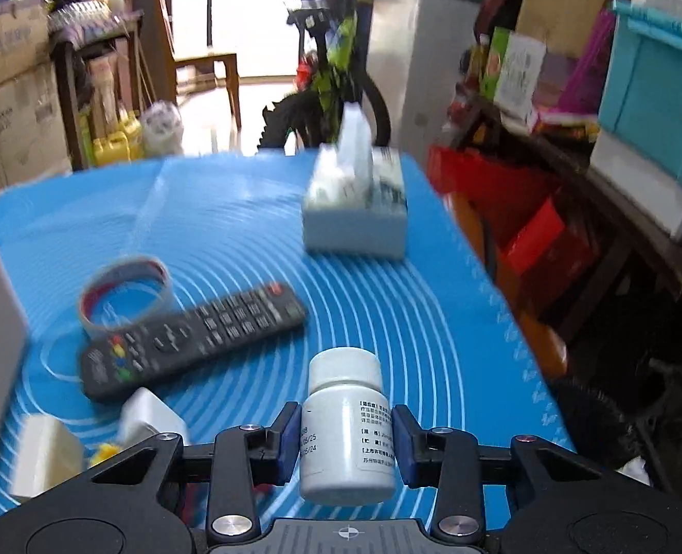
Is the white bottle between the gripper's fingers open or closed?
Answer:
Closed, with its cap on
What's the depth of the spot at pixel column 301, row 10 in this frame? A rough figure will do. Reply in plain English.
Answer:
Close to 679 millimetres.
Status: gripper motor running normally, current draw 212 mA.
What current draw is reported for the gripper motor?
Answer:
212 mA
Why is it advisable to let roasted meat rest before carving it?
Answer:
Resting allows the meat to retain more of its juices when it is carved.
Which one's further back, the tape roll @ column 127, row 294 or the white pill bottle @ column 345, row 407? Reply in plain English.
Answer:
The tape roll is the more distant one.
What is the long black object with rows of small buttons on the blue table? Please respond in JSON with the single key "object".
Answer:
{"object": "remote control"}
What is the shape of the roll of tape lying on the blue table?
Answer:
The roll of tape is ring-shaped, with a round hole in the middle.
